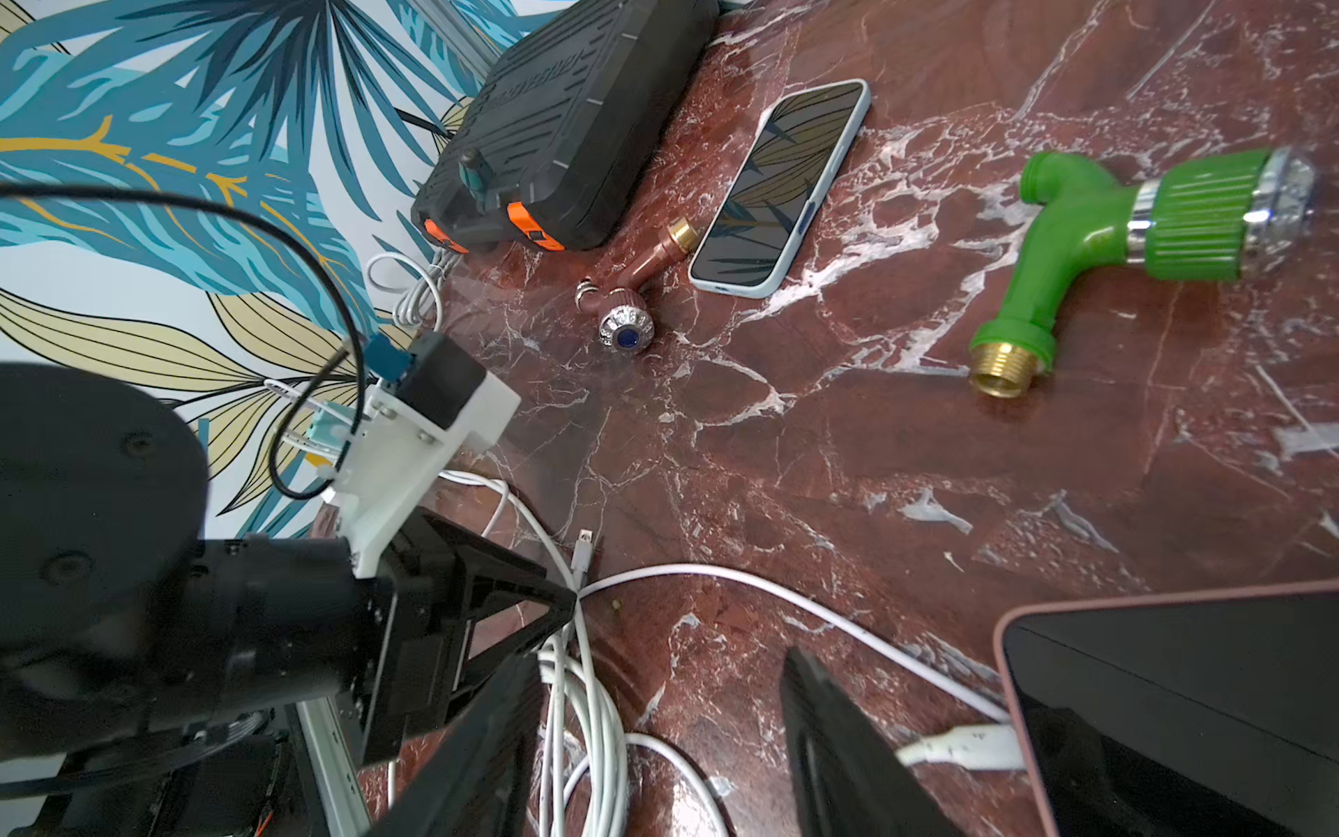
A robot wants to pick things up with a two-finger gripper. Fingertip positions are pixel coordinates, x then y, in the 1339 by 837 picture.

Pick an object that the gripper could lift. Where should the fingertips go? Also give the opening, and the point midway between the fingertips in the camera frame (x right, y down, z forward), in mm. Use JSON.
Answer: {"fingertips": [[610, 365], [662, 296]], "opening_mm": 60, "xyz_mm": [-16, -55, 343]}

